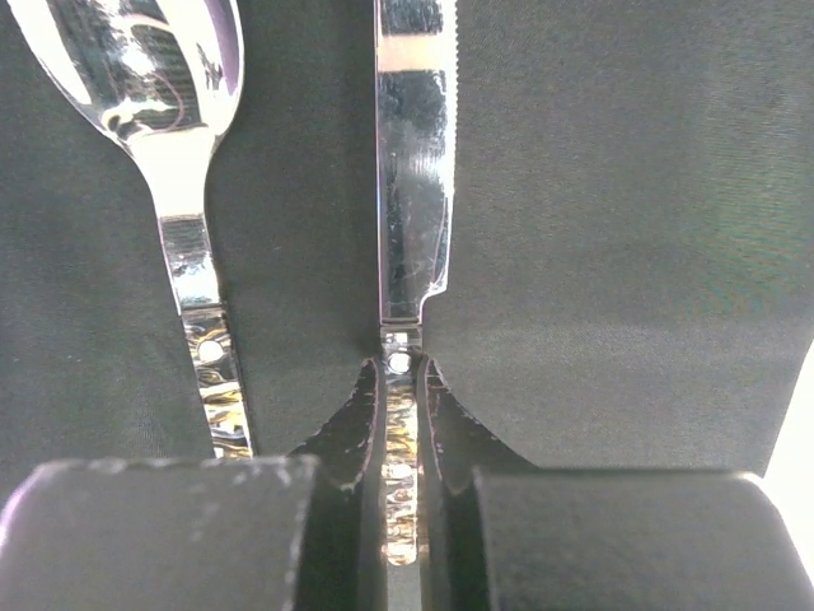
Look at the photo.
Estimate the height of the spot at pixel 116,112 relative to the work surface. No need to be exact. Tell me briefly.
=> Measured up from the work surface, the spot at pixel 116,112 is at 21 mm.
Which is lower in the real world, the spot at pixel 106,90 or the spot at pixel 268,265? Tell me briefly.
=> The one that's lower is the spot at pixel 268,265.
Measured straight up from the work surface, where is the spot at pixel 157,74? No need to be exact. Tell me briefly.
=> Measured up from the work surface, the spot at pixel 157,74 is at 22 mm.
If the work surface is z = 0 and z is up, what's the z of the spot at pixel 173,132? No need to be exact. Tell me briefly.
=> Relative to the work surface, the height of the spot at pixel 173,132 is 15 mm.
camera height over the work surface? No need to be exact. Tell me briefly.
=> The lens's height over the work surface is 131 mm.
